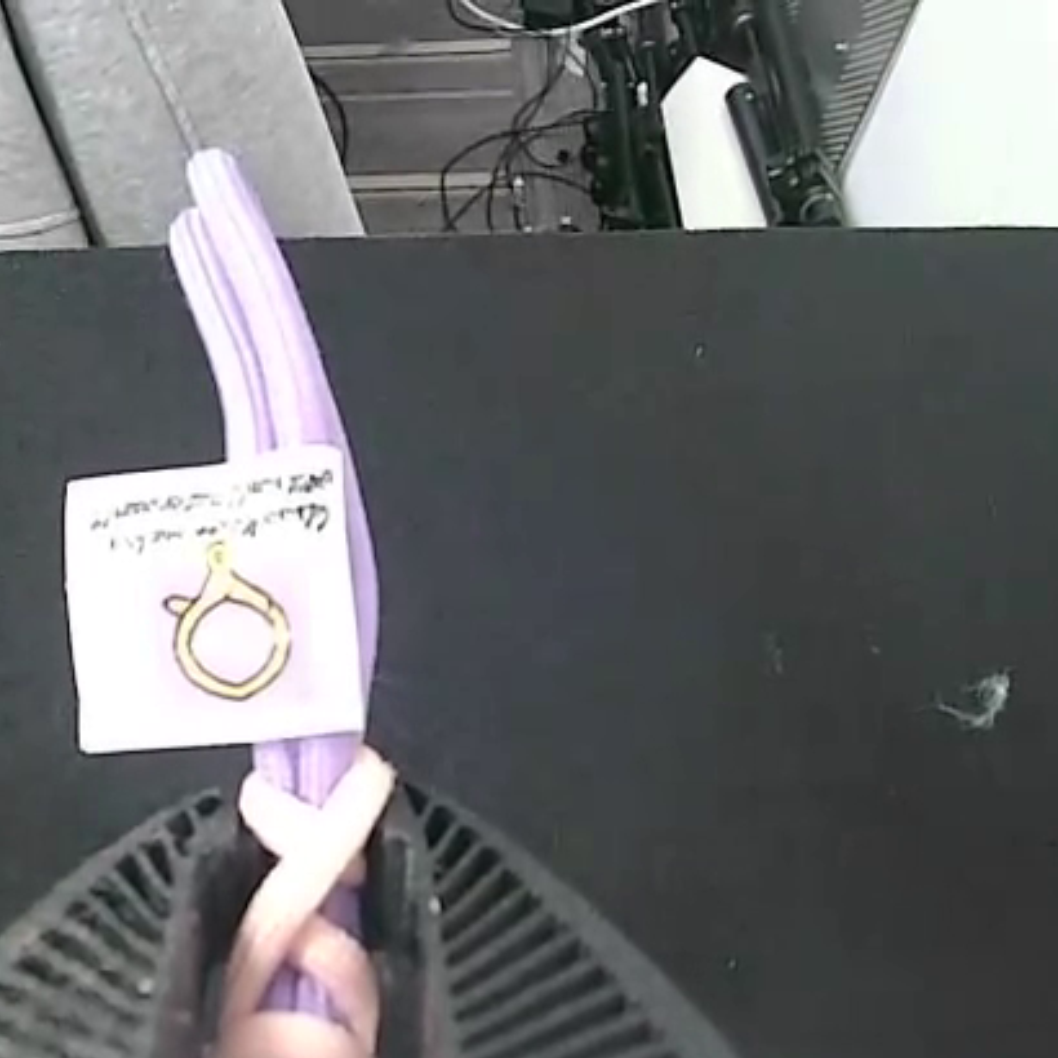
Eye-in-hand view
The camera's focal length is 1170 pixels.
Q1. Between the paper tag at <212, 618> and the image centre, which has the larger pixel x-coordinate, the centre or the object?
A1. the centre

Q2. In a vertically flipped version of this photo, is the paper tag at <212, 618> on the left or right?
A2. left

